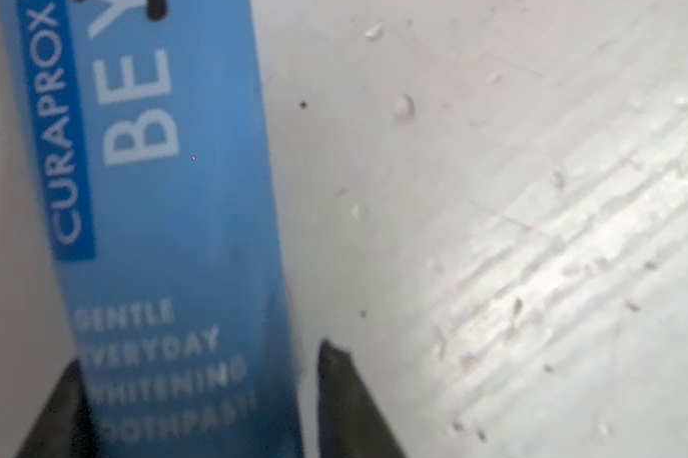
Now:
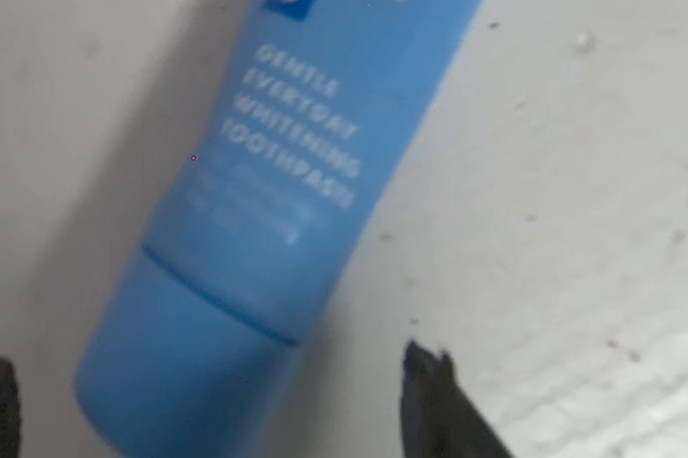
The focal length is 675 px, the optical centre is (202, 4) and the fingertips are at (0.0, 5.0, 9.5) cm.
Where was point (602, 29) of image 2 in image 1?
[419, 89]
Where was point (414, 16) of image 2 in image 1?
[200, 161]
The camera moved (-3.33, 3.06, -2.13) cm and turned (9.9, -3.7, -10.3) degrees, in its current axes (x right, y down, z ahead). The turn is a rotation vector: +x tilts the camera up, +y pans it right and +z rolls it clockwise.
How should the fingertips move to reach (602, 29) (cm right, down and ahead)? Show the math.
Same point in image 1: (419, 89)
Lens distortion: small
Corrected for the turn = (419, 89) rotated by (-9.9, 3.7, 10.3) degrees = (448, 259)
Shift in y = 259 - 29 = 230 px
Pixels from centre = 259 - 4 = 255 px
Depth = (focal length × move down - pixels from centre × move ahead) / shift = (675 × 3.06 - 255 × (-2.13)) / 230 = (2065.5 - (-543.15)) / 230 = 2608.65 / 230 = 11.3 cm
Right of the camera = (x - centre x) × depth / focal length = (602 - 202) × 11.3 / 675 = 6.7 cm
Down from the camera = (y - centre y) × depth / focal length = (29 - 4) × 11.3 / 675 = 0.4 cm
Offset = (right, down, depth) - fingertips = (6.7, 0.4, 11.3) - (0.0, 5.0, 9.5) = (6.7, -4.6, 1.8) cm
Between the fingers? no
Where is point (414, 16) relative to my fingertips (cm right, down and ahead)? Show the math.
Same point in image 1: (200, 161)
Lens distortion: small
Corrected for the turn = (200, 161) rotated by (-9.9, 3.7, 10.3) degrees = (204, 291)
Shift in y = 291 - 16 = 275 px
Pixels from centre = 291 - 4 = 287 px
Depth = (focal length × move down - pixels from centre × move ahead) / shift = (675 × 3.06 - 287 × (-2.13)) / 275 = (2065.5 - (-611.31)) / 275 = 2676.81 / 275 = 9.7 cm
Right of the camera = (x - centre x) × depth / focal length = (414 - 202) × 9.7 / 675 = 3.0 cm
Down from the camera = (y - centre y) × depth / focal length = (16 - 4) × 9.7 / 675 = 0.2 cm
Offset = (right, down, depth) - fingertips = (3.0, 0.2, 9.7) - (0.0, 5.0, 9.5) = (3.0, -4.8, 0.2) cm
Between the fingers? no
